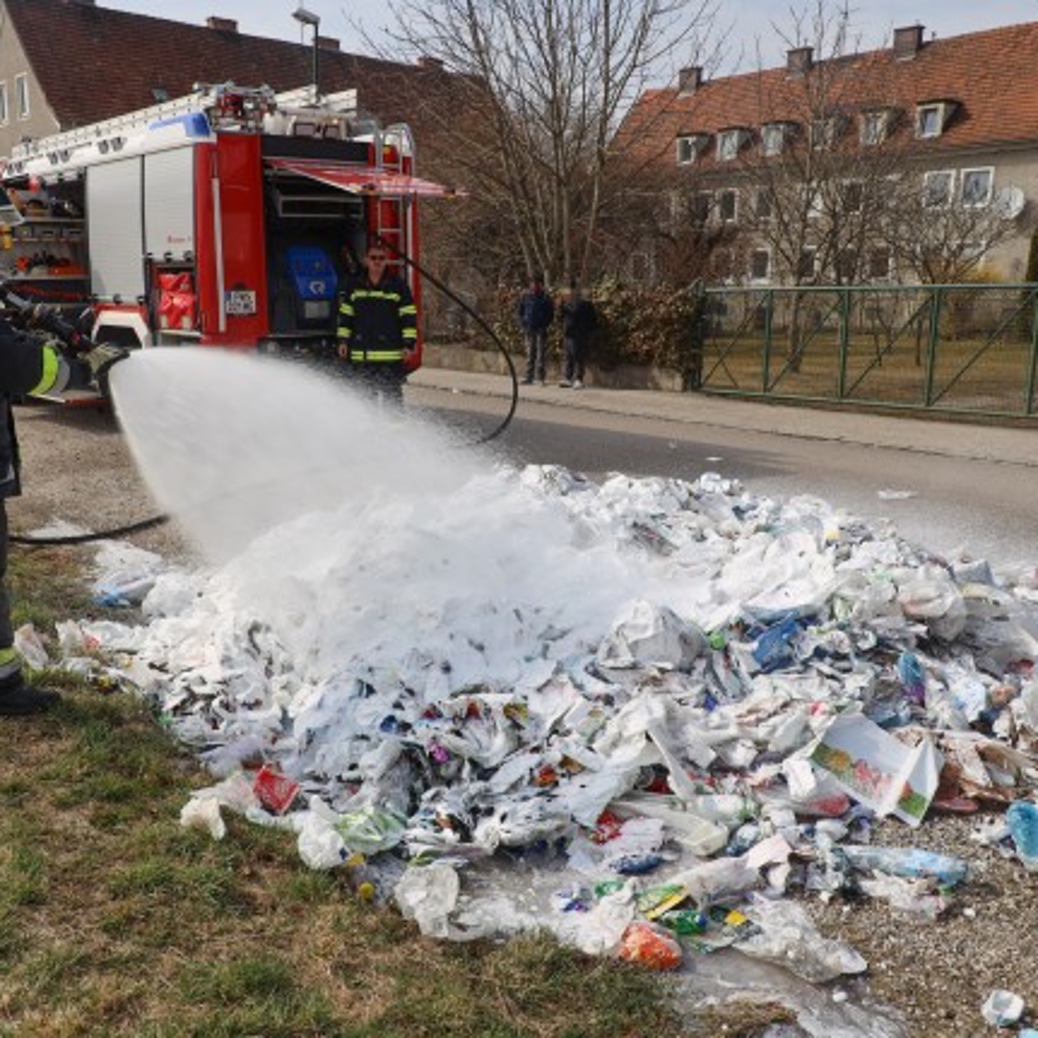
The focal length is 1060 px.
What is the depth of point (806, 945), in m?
2.699
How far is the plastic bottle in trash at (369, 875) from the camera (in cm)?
295.7
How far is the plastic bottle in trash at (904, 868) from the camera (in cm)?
309.0
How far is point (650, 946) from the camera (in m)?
2.641
